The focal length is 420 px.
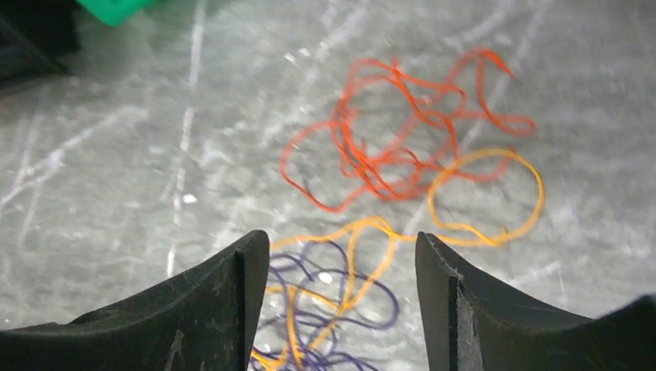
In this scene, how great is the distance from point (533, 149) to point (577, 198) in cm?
3.7

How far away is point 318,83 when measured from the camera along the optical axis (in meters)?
0.27

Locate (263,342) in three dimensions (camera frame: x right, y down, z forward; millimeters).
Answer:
(-45, 110, 296)

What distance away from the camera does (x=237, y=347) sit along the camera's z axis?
114 millimetres

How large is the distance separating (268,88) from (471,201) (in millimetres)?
149

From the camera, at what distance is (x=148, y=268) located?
321 millimetres

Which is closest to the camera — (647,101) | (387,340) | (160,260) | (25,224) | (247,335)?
(247,335)

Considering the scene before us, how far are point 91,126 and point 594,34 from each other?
0.34 metres

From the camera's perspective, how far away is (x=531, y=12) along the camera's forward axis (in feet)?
0.76

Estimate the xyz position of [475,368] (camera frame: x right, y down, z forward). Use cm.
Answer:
(2.6, 3.3, 7.2)

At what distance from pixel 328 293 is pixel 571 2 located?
0.23m

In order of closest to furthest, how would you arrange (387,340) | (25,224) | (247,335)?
(247,335)
(387,340)
(25,224)

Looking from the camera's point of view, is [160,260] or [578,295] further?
[160,260]

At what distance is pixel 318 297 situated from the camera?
28.0 centimetres

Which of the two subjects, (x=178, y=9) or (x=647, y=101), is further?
(x=178, y=9)

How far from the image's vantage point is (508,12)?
9.23 inches

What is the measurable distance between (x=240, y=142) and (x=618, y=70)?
0.762ft

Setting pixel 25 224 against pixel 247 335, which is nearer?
pixel 247 335

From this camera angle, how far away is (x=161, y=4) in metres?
0.30

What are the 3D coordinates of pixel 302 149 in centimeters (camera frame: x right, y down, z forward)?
(-1.6, -2.3, 27.8)

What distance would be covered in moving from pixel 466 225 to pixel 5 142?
1.191 feet

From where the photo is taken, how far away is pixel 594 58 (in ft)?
0.73

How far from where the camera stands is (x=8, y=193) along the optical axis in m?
0.36
